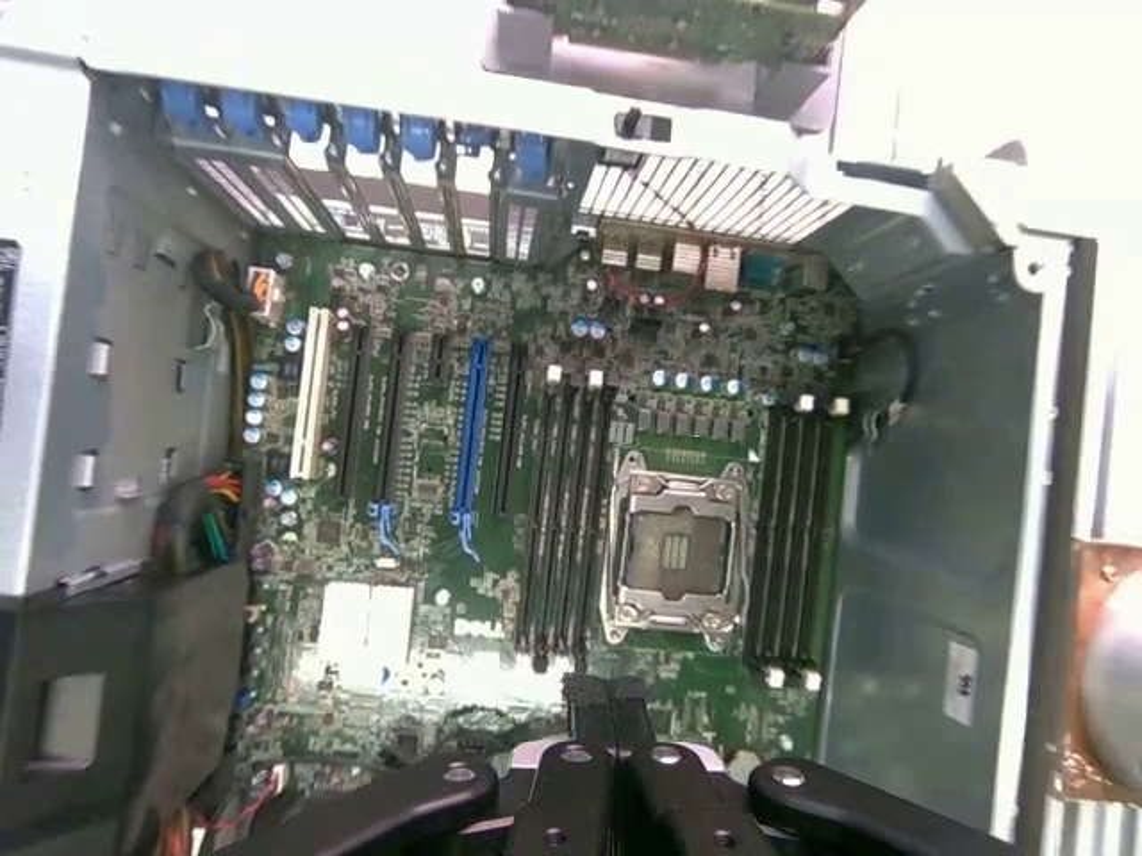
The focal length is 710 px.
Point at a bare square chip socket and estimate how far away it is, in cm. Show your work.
Position in the image: (675, 526)
Edges: (669, 630), (685, 474)
Size in pixels = √((685 - 669)² + (630 - 474)²) = 157 px
Actual size ≈ 8.4 cm
Distance from the camera = focal length · actual size / size in pixels = 710 · 8.4 / 157 = 38.0 cm
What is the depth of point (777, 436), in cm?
38.6
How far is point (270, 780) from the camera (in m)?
0.355
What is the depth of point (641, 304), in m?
0.378
